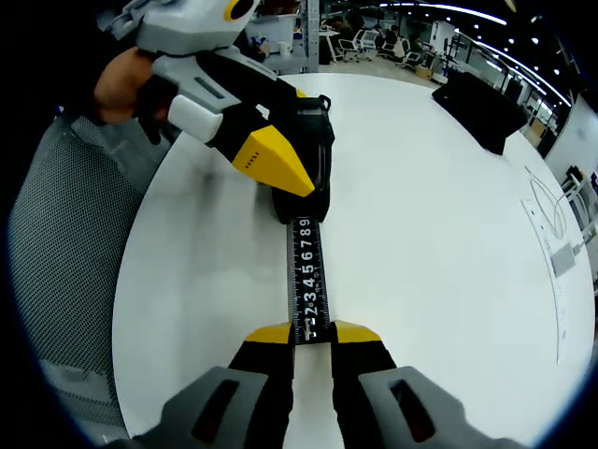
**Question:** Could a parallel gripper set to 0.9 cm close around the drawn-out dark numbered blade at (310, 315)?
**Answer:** Nope.

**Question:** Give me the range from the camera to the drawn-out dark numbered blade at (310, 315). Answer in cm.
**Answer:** 11.2 cm.

